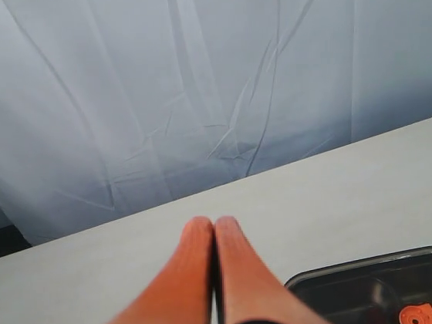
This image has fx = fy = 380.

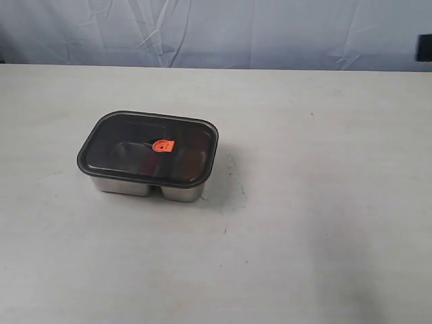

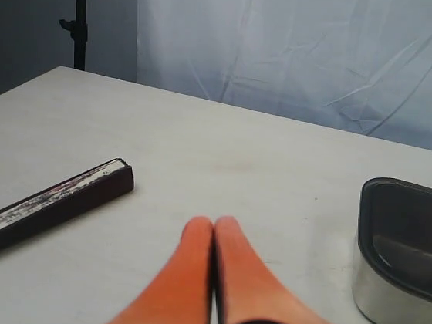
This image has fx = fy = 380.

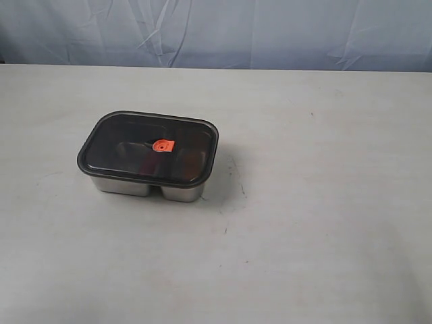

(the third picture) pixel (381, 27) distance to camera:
663 mm
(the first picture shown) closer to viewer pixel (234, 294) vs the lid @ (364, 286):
pixel (234, 294)
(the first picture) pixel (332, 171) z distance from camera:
702 mm
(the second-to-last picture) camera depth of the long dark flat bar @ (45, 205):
367 mm
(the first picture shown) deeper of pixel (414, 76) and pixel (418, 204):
pixel (414, 76)
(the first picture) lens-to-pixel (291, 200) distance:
662 mm
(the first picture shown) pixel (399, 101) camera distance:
819 mm
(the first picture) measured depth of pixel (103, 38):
569 mm
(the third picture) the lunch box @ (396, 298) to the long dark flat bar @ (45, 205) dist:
317 mm
